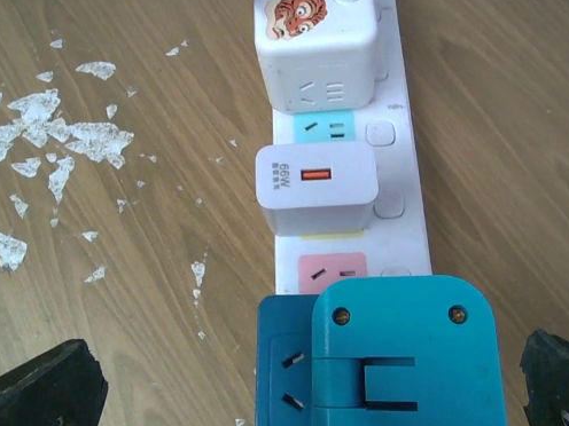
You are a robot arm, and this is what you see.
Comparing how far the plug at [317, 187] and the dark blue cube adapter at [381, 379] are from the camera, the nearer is the dark blue cube adapter.
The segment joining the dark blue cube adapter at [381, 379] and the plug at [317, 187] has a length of 8 cm.
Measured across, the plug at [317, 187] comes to 5 cm.
